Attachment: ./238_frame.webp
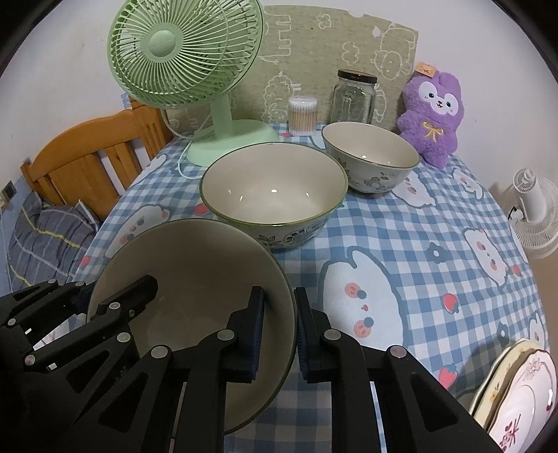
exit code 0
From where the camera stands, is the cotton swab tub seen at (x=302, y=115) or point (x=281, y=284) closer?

point (x=281, y=284)

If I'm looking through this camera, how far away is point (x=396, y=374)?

0.052 m

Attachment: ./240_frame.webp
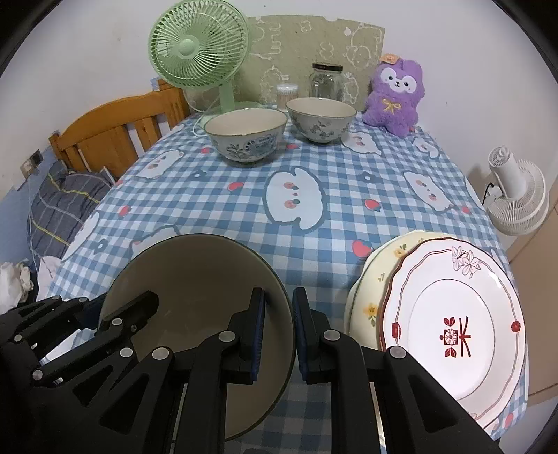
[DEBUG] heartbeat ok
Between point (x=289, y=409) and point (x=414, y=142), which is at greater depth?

point (x=414, y=142)

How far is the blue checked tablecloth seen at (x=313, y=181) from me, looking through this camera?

0.289 m

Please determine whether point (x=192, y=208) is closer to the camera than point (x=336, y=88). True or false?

true

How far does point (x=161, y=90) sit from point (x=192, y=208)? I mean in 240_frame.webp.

0.507 m

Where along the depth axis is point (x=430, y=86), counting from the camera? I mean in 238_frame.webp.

0.251 m

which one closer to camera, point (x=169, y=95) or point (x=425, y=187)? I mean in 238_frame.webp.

point (x=169, y=95)

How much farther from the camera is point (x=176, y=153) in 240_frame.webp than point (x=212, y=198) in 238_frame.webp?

0.193 m

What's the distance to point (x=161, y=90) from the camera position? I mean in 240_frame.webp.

0.459 m

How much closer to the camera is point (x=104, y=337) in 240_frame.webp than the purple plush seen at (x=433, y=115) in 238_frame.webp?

0.192 m

